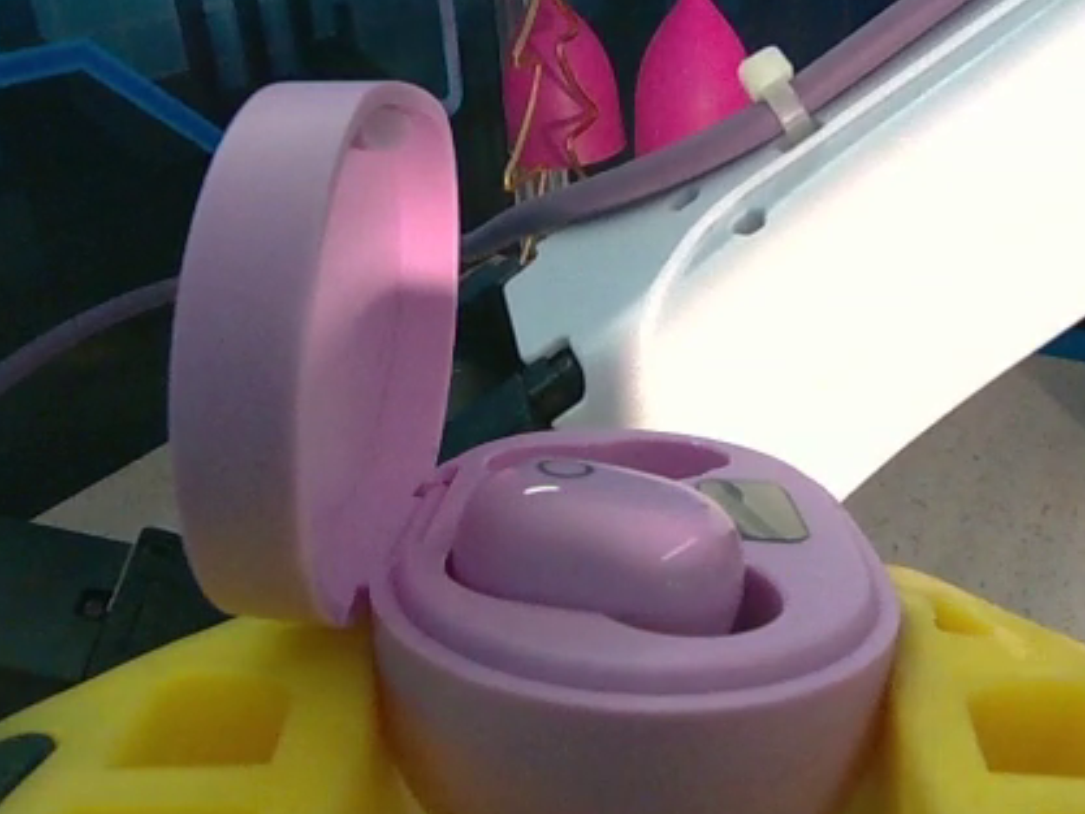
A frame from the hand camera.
Suppose a toss meant for the seated earbud @ <563, 531> hit the lid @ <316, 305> instead. Did it go wide to the left or right of the target, as seen by the camera? Answer: left
To bring the lid into the middle of the view after focusing on the seated earbud @ <563, 531>, should I tell the operator to pan right or left? Answer: left
Sliding a ruler held flat across the picture from its top edge downward, which of the lid or the seated earbud @ <563, 531> does the ruler reach first? Answer: the lid
